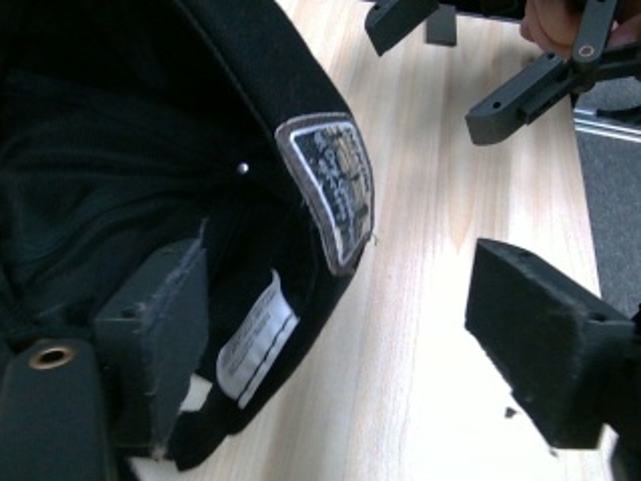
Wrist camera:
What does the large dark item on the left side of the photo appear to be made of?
Black fabric
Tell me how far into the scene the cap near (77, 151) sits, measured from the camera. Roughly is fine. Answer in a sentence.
Its depth is about 204 mm.
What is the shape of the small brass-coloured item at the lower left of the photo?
It is round, with a ring-like appearance.
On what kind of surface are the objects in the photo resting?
They are resting on a light-coloured surface with a wood-grain pattern.
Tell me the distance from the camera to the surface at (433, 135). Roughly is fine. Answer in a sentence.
The camera is 256 mm from the surface at (433, 135).
